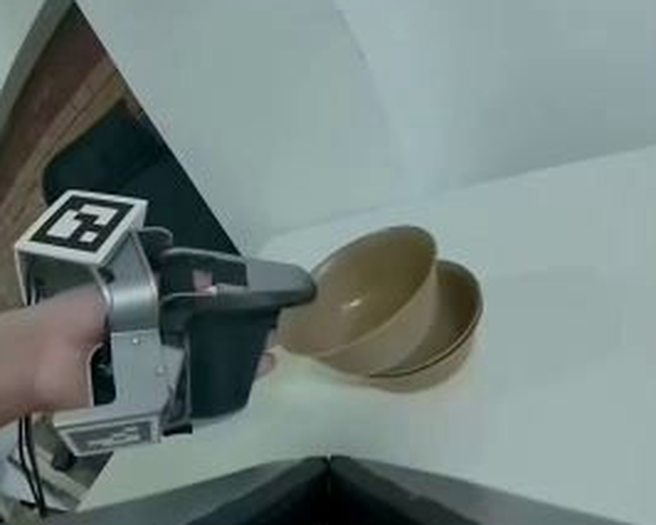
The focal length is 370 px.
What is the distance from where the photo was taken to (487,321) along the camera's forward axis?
297 mm

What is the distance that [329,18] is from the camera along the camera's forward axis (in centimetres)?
41.3

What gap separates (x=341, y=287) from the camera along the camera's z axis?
0.308m

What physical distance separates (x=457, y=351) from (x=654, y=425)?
0.132 m

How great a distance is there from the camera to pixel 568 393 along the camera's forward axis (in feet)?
0.696

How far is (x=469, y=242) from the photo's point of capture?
0.392 metres

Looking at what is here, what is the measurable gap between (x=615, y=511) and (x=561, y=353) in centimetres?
11.6

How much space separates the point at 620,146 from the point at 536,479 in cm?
59.3

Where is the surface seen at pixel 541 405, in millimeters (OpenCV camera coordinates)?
(142, 94, 216)

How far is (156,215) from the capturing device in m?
0.840

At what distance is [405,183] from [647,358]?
381mm

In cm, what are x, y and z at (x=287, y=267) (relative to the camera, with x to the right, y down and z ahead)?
(-2.8, 0.3, 25.8)

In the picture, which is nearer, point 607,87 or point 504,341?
point 504,341

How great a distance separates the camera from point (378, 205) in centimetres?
56.0

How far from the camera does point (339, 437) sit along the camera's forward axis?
0.273 metres

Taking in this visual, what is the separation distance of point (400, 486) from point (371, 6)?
565 millimetres

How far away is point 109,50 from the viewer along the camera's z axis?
1.814 feet

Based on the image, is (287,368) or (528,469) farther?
(287,368)

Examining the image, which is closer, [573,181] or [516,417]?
[516,417]

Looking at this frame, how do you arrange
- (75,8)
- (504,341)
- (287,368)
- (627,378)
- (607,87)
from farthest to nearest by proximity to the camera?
(75,8), (607,87), (287,368), (504,341), (627,378)

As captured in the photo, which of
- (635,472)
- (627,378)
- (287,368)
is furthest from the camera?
(287,368)

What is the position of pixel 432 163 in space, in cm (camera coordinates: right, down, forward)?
(15.9, -15.1, 54.8)

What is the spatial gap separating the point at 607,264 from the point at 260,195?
0.523 meters
